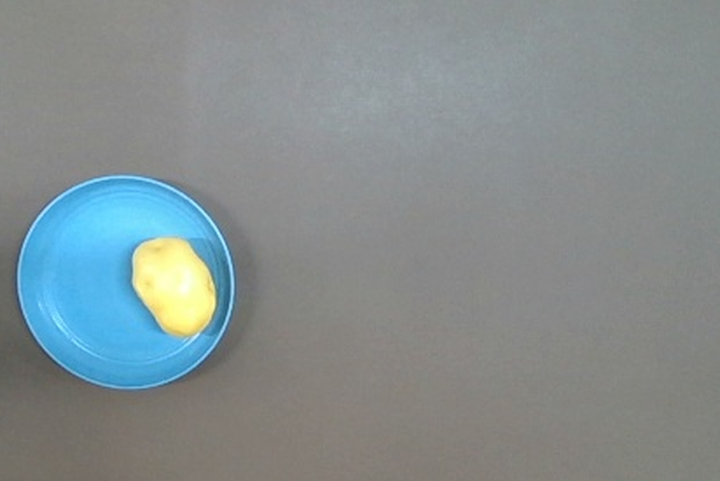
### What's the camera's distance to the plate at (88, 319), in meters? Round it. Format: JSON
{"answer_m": 0.64}

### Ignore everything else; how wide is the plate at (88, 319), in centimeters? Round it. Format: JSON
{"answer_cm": 20}

